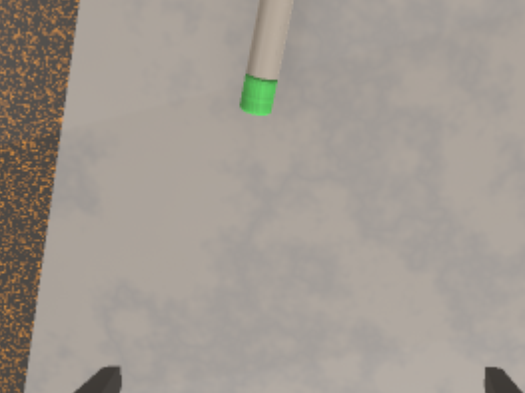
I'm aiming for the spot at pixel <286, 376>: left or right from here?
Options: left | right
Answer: left
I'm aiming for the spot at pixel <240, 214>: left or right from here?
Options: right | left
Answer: left
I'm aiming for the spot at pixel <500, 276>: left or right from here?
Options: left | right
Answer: right
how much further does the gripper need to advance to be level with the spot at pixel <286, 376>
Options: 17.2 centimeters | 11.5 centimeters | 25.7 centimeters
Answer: 17.2 centimeters
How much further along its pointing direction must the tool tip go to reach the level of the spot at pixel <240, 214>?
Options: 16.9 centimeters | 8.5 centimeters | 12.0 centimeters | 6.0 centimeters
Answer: 16.9 centimeters
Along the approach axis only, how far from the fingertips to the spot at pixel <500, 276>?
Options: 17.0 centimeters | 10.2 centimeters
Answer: 17.0 centimeters
